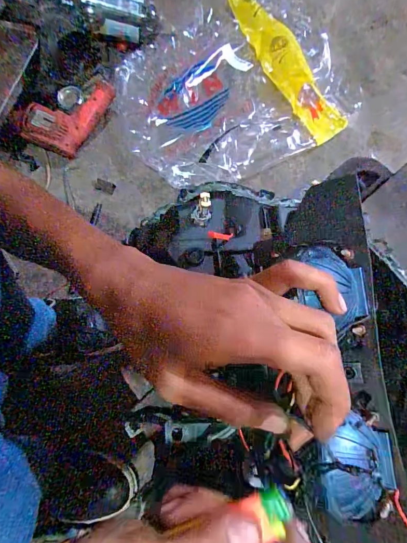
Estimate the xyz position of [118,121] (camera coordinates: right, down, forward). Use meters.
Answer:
(-0.185, -0.322, 0.702)

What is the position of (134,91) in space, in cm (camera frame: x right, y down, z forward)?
(-15.7, -40.7, 73.8)

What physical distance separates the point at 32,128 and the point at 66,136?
0.231 feet

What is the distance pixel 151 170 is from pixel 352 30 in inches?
22.63

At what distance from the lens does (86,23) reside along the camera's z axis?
71.4 cm

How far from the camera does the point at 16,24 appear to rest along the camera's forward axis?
2.290ft

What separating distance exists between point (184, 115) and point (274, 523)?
2.359 ft

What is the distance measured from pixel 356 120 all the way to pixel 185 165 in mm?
382

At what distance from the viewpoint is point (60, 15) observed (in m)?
0.697

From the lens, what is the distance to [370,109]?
2.292ft

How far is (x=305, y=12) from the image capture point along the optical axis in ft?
2.467

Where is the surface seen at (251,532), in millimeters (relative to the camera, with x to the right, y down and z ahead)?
(24, 131, 159)

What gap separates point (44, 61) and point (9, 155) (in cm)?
22.0

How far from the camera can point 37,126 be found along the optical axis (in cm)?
67.7

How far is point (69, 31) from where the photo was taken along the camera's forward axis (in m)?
0.715

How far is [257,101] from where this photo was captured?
0.722 m

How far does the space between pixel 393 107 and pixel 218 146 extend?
1.220ft

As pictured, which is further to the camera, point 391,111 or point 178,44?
point 178,44

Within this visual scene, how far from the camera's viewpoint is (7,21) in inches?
27.39
